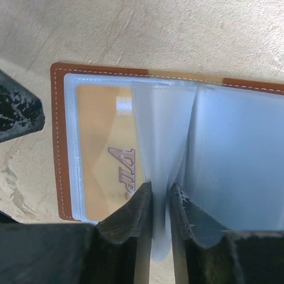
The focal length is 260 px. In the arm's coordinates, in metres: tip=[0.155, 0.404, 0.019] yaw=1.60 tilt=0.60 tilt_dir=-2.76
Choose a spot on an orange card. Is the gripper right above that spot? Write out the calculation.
Orange card: at (101, 154)
Spot straight below the gripper: (166, 183)
Offset right in the picture ≈ -0.038 m
Offset up in the picture ≈ 0.019 m
Picture right, in the arm's axes = (cos(yaw), sin(yaw)) = (cos(1.60), sin(1.60)) = (-0.029, 1.000)
Picture up, in the arm's axes = (-sin(yaw), cos(yaw)) = (-1.000, -0.029)
Move = offset right × picture right + offset up × picture up = -0.038 × (-0.029, 1.000) + 0.019 × (-1.000, -0.029) = (-0.018, -0.039) m
Target = tip + move = (0.155, 0.404) + (-0.018, -0.039) = (0.137, 0.365) m
Distance to move = √((-0.018)² + (-0.039)²) = 0.043 m
Lined up (within 0.02 m)? 0.043 ≥ 0.02, so no
